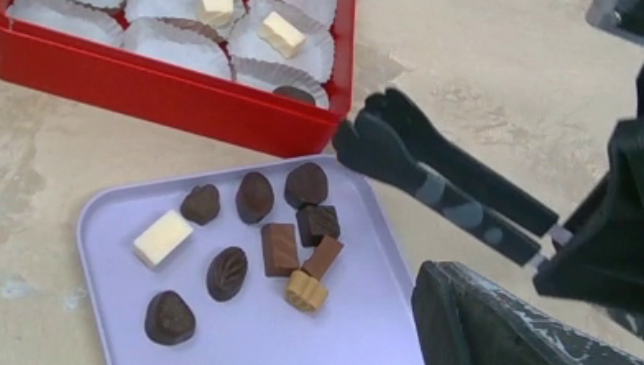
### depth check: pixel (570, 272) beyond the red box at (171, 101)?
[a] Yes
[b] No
[b] No

